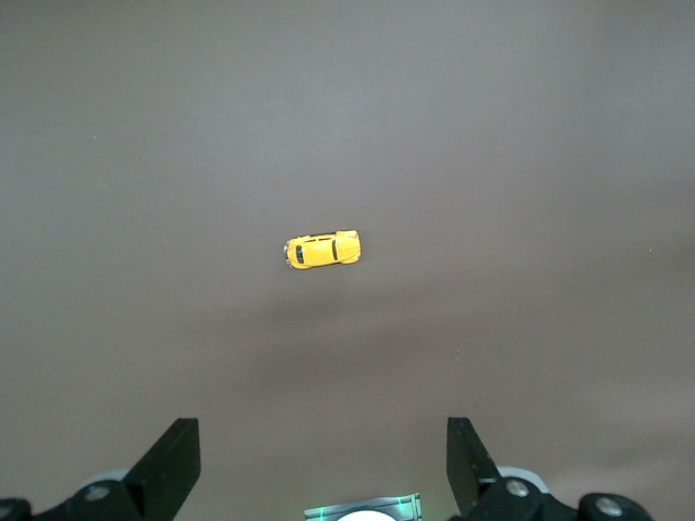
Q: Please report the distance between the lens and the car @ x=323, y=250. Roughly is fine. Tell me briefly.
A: Around 0.60 m.
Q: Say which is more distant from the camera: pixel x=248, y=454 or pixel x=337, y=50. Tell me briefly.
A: Farther: pixel x=248, y=454
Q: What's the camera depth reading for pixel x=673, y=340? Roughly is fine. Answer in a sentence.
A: I'd say 0.68 m.
